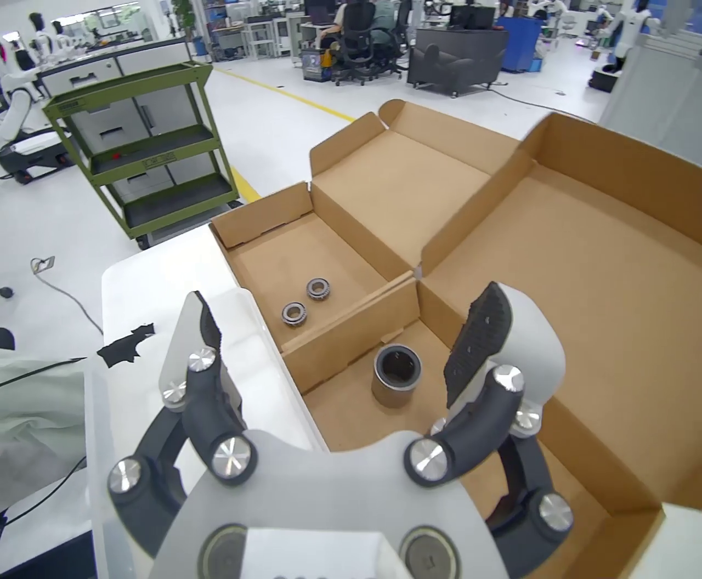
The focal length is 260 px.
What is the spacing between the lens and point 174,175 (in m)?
1.609

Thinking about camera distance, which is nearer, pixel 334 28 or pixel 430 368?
pixel 430 368

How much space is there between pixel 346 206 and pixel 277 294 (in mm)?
194

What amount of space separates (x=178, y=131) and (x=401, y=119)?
4.865 feet

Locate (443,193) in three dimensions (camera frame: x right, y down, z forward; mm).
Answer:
(168, -140, 424)

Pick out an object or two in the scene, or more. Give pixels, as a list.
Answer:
- dark hollow sleeve [396,376]

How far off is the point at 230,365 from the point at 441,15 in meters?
4.906

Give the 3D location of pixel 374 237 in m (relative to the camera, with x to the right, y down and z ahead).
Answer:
(0.053, -0.066, 0.421)

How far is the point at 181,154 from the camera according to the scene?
1.327m

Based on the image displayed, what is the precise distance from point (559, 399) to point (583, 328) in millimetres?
73

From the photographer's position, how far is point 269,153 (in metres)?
2.233

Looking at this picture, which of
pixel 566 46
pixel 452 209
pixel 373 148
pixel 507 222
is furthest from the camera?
pixel 566 46

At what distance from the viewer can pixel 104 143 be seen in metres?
1.334

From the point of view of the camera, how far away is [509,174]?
0.303 meters

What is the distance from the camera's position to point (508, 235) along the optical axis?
0.307 m

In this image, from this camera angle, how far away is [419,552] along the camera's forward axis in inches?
1.72

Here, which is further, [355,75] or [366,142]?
[355,75]

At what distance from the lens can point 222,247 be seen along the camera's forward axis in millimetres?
488
